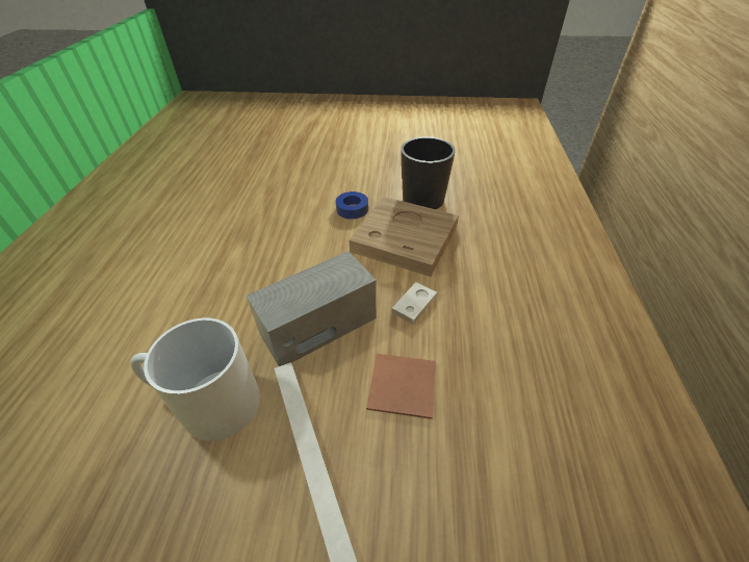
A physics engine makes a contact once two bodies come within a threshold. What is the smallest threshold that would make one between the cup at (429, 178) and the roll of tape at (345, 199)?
6.6 cm
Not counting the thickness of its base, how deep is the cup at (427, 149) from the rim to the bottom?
9.7 cm
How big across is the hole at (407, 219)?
5.0 cm
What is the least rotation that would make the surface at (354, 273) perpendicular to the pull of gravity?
0 degrees
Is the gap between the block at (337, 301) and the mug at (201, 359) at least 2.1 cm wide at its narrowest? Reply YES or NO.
YES
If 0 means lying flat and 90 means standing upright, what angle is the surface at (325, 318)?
90 degrees
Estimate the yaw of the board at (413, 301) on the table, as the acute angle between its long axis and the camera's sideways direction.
54 degrees
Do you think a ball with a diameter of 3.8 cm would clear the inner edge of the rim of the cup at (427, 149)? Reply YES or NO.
YES
